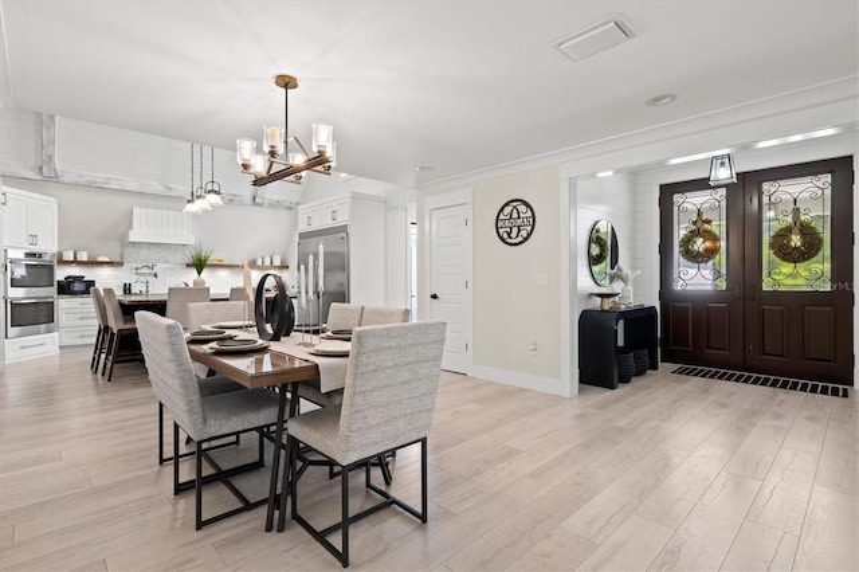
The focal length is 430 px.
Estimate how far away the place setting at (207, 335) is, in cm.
260.2
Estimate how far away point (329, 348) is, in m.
2.18
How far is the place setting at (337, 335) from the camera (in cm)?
266.2
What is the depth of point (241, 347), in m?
2.26
